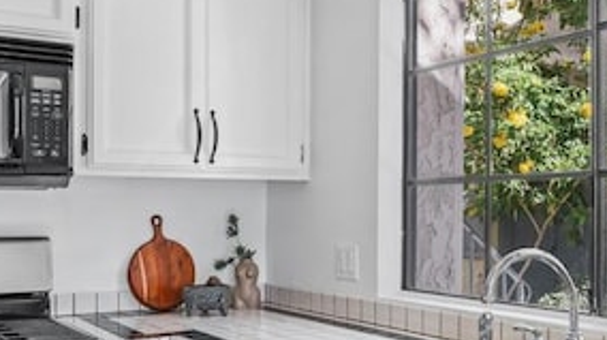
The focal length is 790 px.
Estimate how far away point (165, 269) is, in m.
2.836
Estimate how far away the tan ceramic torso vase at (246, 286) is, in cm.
293.2
